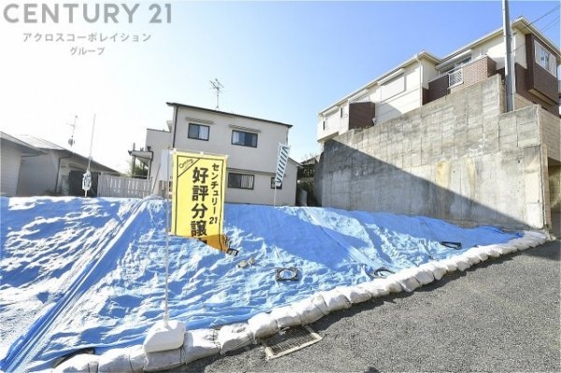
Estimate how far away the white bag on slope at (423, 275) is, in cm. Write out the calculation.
Opposite edges: (413, 276), (433, 276)
Real size ≈ 31.0 cm
Size in pixels = 433 − 413 = 20 px
Focal length ≈ 250 px
Distance from the camera = focal length × real size ÷ size in pixels = 250 × 31.0 ÷ 20 = 387.5 cm
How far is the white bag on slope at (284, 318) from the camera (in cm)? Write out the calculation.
Opposite edges: (271, 316), (298, 311)
Real size ≈ 30.9 cm
Size in pixels = √((298 − 271)² + (316 − 311)²) = 27 px
Distance from the camera = focal length × real size ÷ size in pixels = 250 × 30.9 ÷ 27 = 286.1 cm
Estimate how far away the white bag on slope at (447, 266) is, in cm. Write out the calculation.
Opposite edges: (438, 264), (456, 264)
Real size ≈ 31.2 cm
Size in pixels = 456 − 438 = 18 px
Distance from the camera = focal length × real size ÷ size in pixels = 250 × 31.2 ÷ 18 = 433.3 cm
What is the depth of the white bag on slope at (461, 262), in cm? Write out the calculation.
Opposite edges: (450, 265), (470, 265)
Real size ≈ 35.9 cm
Size in pixels = 470 − 450 = 20 px
Distance from the camera = focal length × real size ÷ size in pixels = 250 × 35.9 ÷ 20 = 448.8 cm
